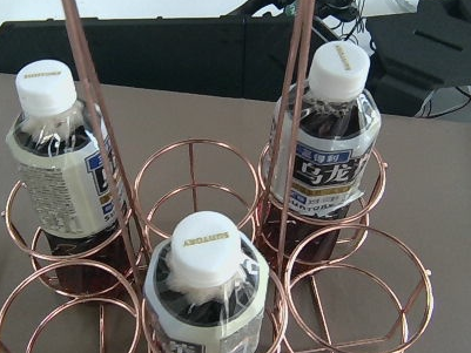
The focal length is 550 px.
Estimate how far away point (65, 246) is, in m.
0.372
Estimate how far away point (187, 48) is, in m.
0.597
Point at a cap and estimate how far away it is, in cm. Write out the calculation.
Position in the image: (46, 86)
Opposite edges: (18, 93), (72, 82)
Apparent span = √((72 - 18)² + (93 - 82)²) = 55 px
Actual span ≈ 2.9 cm
Depth = focal length · actual span / apparent span = 550 · 2.9 / 55 = 29.0 cm
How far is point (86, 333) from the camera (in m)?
0.435
